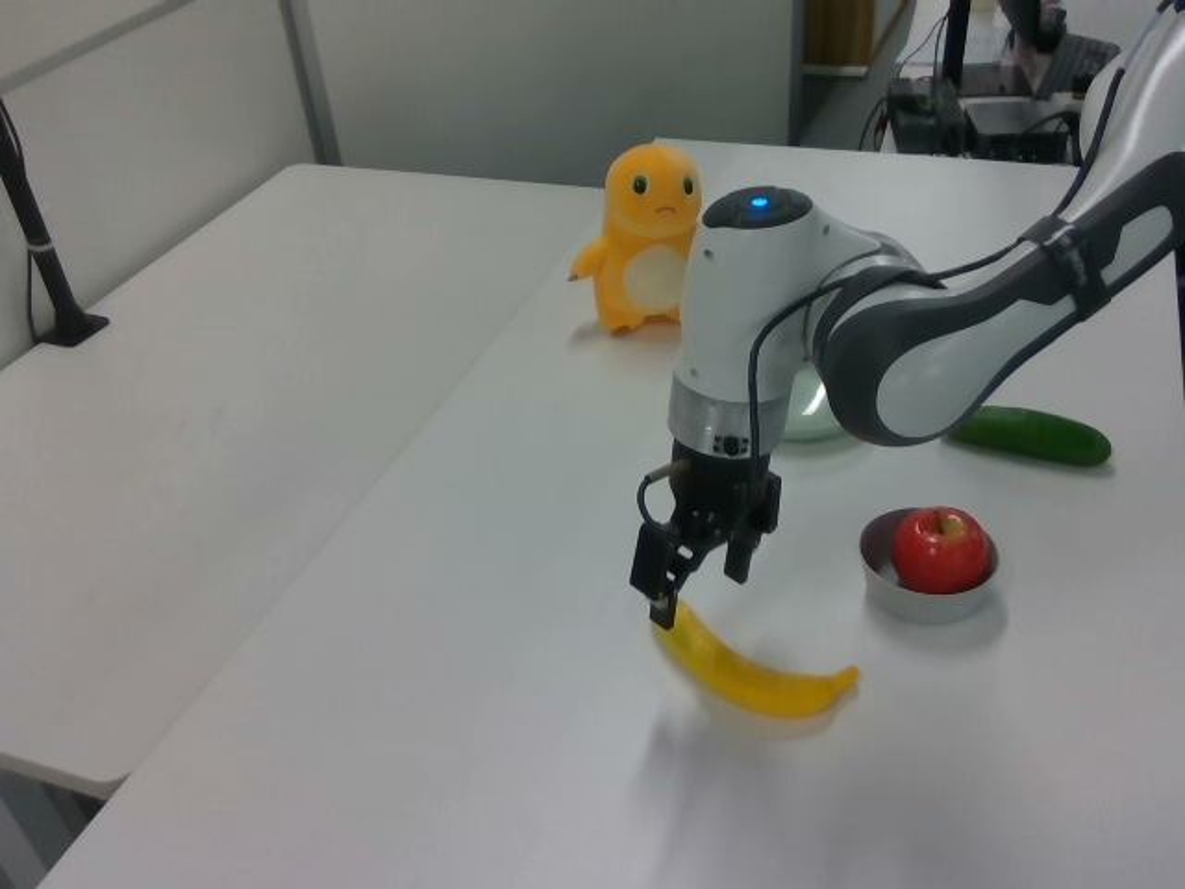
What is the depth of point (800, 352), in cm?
79.4
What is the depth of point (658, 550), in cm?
84.0
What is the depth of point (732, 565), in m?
0.956
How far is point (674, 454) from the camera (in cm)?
84.5
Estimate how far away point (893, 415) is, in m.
0.696
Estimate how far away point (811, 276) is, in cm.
75.3
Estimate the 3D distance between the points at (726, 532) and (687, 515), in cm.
5.7
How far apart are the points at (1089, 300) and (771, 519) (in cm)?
32.4
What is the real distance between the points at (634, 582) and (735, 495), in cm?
10.7
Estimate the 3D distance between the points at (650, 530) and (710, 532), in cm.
5.2
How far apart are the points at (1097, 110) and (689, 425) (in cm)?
33.2
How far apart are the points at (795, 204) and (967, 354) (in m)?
0.148
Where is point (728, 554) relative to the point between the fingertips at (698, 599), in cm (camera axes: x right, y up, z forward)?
2.7, 3.5, 1.9
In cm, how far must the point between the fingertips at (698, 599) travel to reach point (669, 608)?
5.6
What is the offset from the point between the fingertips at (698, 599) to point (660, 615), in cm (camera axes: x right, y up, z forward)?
-3.5, -0.7, -4.7
